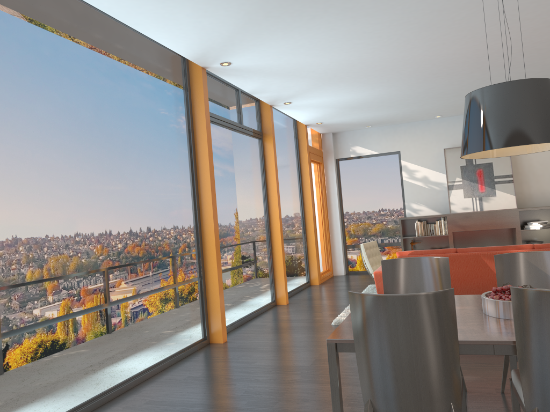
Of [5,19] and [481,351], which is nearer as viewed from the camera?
[481,351]

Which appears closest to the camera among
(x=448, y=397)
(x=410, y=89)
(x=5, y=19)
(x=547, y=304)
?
(x=547, y=304)

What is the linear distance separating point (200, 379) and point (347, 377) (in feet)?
4.17

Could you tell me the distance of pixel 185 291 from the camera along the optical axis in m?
5.06

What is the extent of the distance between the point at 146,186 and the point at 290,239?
4266 millimetres

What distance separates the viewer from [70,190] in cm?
365

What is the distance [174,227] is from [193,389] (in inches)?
67.0

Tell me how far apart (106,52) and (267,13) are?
1.46m

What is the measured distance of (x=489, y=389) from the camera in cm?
339

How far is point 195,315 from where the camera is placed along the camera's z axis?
5.20 m

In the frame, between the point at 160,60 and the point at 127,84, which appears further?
the point at 160,60

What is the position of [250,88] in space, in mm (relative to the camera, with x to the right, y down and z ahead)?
(-333, -1550, 6489)

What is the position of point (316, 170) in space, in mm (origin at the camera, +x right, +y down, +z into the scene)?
(899, -670, 10291)

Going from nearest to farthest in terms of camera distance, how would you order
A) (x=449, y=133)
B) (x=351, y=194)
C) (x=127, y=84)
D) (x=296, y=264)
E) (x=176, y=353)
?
(x=127, y=84)
(x=176, y=353)
(x=296, y=264)
(x=449, y=133)
(x=351, y=194)

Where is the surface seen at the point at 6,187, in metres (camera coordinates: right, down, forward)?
(-1.76, -0.09, 3.12)

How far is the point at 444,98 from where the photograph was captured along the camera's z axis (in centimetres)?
807

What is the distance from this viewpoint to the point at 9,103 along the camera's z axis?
320 centimetres

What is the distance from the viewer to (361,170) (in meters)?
10.5

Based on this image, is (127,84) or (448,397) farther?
(127,84)

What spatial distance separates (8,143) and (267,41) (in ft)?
8.82

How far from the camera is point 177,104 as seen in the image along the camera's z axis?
525 centimetres

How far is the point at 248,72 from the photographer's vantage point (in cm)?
578

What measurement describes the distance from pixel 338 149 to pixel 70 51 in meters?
7.47
